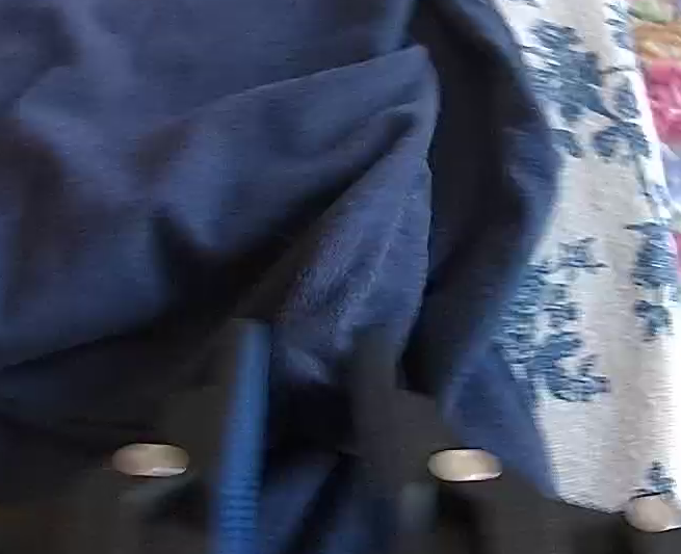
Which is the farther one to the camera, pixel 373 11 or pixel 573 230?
pixel 373 11

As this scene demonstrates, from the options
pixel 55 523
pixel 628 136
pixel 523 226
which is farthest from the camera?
pixel 628 136

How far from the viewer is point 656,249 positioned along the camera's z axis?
0.160 meters

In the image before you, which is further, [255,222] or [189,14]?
[189,14]

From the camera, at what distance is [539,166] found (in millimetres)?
161

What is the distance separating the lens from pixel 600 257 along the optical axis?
0.531ft

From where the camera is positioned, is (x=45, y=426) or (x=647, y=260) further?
(x=647, y=260)

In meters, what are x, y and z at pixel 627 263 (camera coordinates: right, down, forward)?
(0.077, -0.001, 0.160)

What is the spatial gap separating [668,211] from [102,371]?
0.156 meters

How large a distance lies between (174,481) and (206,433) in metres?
0.011

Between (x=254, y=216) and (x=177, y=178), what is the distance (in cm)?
2.1

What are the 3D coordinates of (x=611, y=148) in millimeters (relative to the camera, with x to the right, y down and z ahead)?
(83, -37, 179)

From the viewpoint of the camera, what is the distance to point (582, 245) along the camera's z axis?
16.4 centimetres

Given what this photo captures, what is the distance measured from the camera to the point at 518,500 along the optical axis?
0.247ft

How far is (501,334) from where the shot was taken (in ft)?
0.500

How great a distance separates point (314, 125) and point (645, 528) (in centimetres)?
11.5

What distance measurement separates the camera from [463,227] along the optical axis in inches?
6.09

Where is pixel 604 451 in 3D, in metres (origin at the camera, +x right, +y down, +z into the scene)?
(0.061, 0.042, 0.137)

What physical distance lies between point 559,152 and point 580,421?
8.2 centimetres

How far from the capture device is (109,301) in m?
0.134

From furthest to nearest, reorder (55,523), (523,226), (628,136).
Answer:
1. (628,136)
2. (523,226)
3. (55,523)

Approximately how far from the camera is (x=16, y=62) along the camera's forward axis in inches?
7.23

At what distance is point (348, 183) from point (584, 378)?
0.074m
